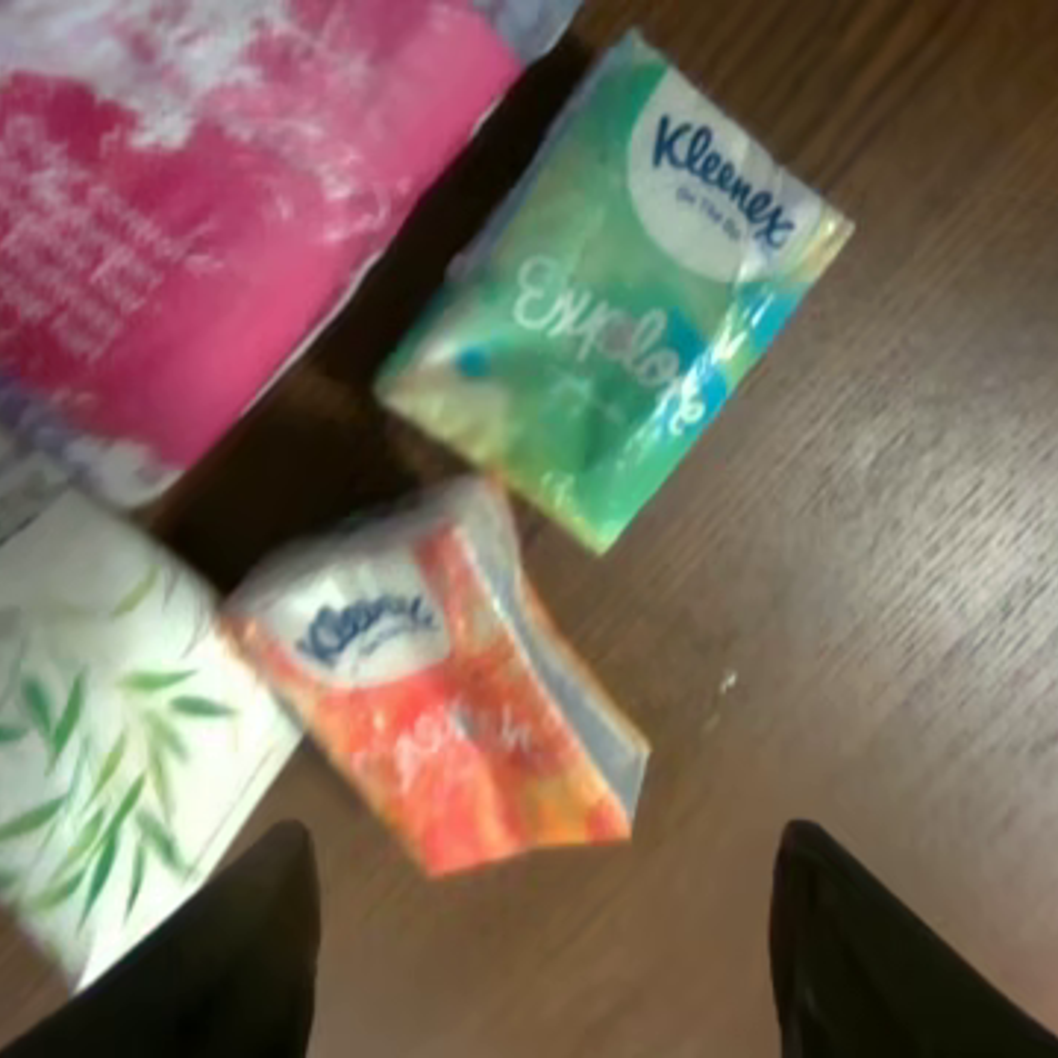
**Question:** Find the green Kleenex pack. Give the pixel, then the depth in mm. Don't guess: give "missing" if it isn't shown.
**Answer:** <612, 295>, 154mm

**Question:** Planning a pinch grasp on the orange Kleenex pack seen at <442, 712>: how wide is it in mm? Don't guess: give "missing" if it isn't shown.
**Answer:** 51mm

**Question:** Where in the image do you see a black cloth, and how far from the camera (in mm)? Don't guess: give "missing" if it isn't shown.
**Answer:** missing

